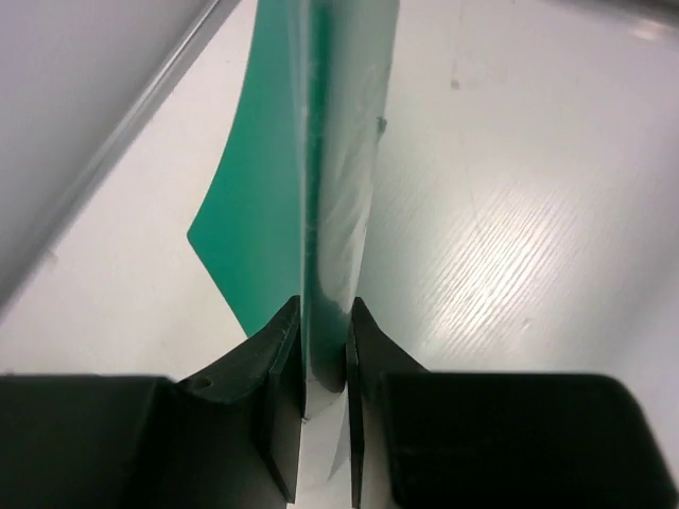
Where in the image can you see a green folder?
(265, 212)

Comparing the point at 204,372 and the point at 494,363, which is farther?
the point at 494,363

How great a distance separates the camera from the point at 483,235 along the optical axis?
0.313 metres

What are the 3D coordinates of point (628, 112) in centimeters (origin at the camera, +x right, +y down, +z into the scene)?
(21.8, -11.2, 31.3)

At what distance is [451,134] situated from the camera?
0.338 metres

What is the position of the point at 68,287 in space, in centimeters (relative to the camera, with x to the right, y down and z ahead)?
(-25.3, 2.6, 37.9)

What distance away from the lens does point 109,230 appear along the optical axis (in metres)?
0.385

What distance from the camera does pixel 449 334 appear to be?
30.2cm

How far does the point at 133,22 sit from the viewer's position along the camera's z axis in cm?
43.2

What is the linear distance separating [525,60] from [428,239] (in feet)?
0.567

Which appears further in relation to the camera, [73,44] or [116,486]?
[73,44]

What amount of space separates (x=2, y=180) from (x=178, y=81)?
202 millimetres

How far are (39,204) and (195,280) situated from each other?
0.766 ft

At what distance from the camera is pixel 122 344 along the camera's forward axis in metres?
0.354

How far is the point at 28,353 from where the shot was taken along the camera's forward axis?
371 millimetres

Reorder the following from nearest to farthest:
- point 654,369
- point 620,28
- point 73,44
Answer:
point 654,369 → point 620,28 → point 73,44

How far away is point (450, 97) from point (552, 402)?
0.355 metres

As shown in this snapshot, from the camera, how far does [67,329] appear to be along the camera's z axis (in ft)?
1.209
